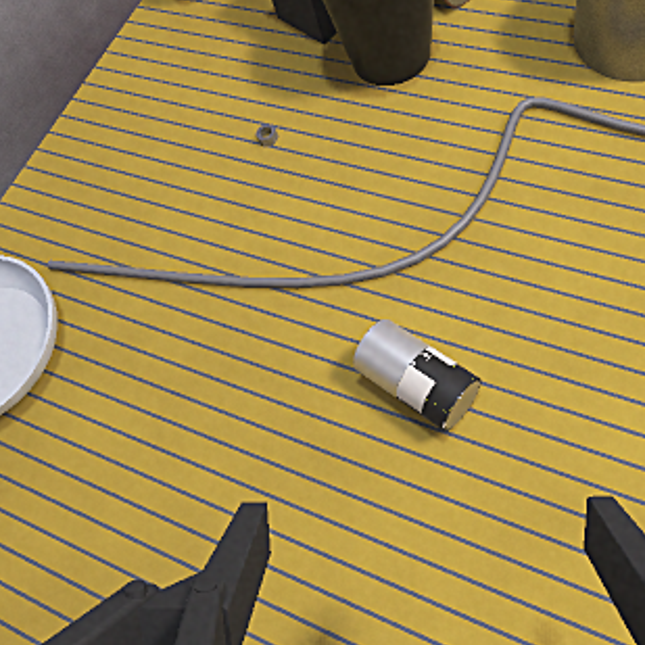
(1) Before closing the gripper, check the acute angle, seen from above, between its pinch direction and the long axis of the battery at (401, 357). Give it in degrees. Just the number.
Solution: 39
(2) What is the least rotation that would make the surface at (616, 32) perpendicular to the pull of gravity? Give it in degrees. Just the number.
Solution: 89
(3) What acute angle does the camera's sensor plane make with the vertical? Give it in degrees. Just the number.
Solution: 59
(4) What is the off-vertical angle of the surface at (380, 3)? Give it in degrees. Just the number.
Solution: 9
